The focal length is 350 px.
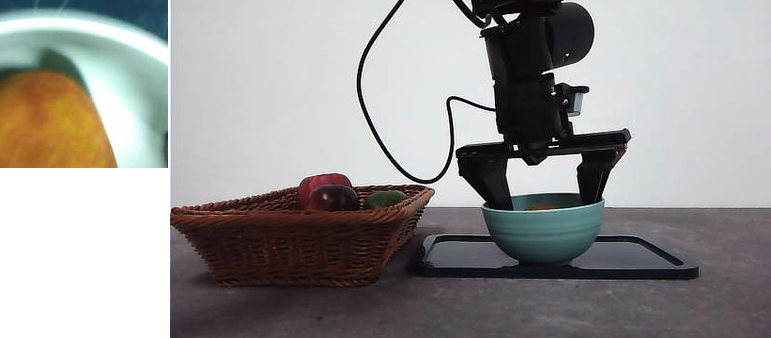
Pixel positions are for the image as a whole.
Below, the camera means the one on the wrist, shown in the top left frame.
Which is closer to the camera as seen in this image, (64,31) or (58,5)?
(64,31)

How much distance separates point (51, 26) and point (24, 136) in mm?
40

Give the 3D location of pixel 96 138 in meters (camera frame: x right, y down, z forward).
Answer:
(0.004, 0.018, 0.116)

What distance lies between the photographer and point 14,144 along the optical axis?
104 millimetres

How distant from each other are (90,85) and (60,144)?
1.89 inches

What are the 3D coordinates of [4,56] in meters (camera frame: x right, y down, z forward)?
(-0.030, -0.010, 0.129)

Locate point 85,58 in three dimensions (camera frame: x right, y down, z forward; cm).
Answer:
(0.1, -1.0, 14.2)

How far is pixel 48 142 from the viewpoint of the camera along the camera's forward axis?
0.349 ft

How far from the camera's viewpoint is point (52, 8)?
148mm

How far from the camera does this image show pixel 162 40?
6.18 inches

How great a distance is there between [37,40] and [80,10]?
31mm

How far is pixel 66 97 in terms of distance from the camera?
114 mm

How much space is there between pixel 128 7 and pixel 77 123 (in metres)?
0.065

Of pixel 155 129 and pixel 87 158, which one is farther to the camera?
pixel 155 129

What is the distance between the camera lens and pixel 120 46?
0.413 ft

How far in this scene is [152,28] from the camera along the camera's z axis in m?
0.156

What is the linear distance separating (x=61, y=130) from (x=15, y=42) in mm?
37

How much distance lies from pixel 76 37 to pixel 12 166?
0.171ft

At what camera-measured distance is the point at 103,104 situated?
154 millimetres

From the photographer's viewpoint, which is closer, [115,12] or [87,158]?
[87,158]

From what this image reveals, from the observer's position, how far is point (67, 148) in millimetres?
108
